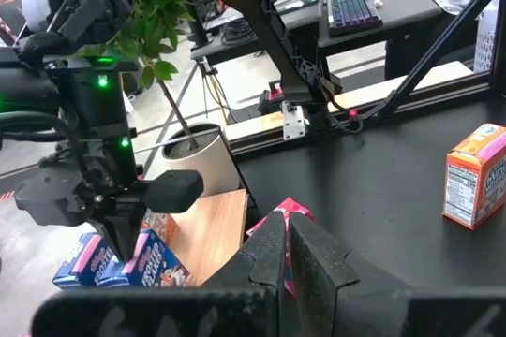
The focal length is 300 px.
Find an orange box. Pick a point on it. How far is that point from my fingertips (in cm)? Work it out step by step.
Where the fingertips would meet: at (286, 224), depth ≈ 11.0 cm
Orange box: at (481, 176), depth ≈ 34.5 cm
Ahead = object depth − fingertip depth = 34.5 − 11.0 = 23.5 cm
Right of the fingertips ≈ 24.5 cm
Down from the fingertips ≈ -1.3 cm
Total distance = √(ahead² + right² + down²) = √(23.5² + 24.5² + (-1.3)²) = 34.0 cm
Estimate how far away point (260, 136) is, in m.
0.741
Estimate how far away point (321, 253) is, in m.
0.072
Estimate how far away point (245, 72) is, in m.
3.414
